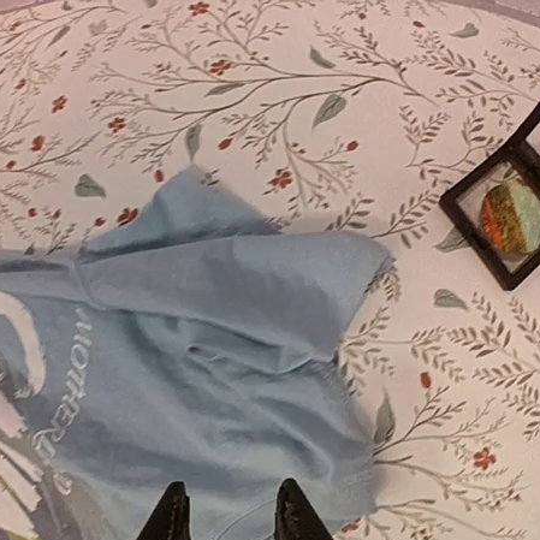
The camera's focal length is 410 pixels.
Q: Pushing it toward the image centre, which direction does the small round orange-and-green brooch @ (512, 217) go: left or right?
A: left
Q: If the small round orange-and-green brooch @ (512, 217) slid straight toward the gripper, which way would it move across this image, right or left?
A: left
